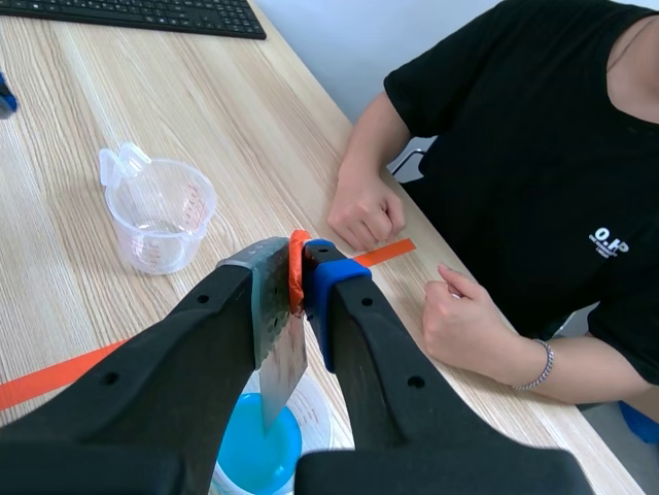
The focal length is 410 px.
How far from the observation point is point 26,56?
0.512 meters

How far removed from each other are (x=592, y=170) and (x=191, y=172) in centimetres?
46.1

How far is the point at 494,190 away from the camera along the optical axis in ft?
1.868

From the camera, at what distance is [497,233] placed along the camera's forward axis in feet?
1.923

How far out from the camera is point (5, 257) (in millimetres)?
364

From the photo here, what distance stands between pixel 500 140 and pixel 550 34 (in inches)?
5.45

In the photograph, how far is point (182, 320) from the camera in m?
0.079

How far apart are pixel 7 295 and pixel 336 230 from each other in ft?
1.134

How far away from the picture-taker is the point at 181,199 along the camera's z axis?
1.380ft

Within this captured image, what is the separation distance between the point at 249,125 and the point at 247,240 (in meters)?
0.215

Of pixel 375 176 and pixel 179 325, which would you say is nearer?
pixel 179 325

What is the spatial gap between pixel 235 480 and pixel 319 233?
30.0 cm

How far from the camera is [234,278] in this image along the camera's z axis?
9.6cm

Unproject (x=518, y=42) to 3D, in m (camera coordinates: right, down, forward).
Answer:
(0.239, -0.265, 0.522)

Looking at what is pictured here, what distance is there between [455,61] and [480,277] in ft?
1.076

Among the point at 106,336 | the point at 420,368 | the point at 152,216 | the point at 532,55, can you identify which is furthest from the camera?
the point at 532,55

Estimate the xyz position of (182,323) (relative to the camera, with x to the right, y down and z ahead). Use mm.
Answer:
(-30, 15, 78)

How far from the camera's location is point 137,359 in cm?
6.7

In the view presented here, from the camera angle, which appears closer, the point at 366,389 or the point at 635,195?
the point at 366,389

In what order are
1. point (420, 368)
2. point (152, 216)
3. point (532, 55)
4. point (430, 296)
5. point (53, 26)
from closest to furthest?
point (420, 368) < point (152, 216) < point (430, 296) < point (532, 55) < point (53, 26)

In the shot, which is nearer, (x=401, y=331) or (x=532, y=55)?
(x=401, y=331)

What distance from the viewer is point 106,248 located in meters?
0.407

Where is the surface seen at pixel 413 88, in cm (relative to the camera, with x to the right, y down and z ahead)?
(12.1, -24.3, 62.3)
